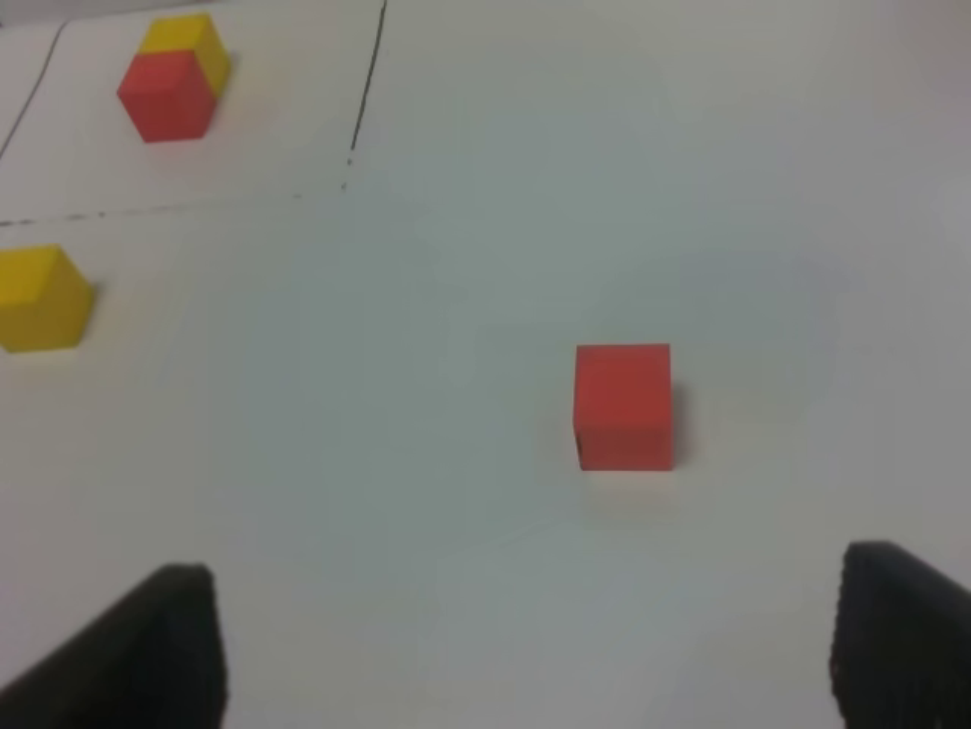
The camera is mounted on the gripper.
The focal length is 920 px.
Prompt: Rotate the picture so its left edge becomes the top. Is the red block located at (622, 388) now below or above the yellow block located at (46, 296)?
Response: below

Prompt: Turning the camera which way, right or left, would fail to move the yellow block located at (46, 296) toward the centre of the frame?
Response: right

